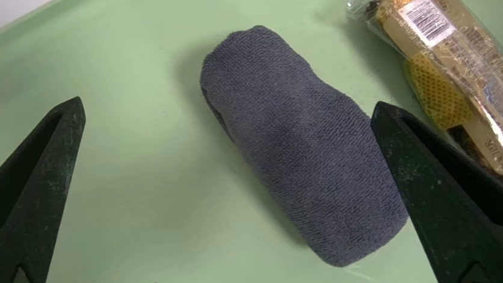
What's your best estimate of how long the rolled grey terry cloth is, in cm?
12.0 cm
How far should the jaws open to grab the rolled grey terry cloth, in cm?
6.0 cm
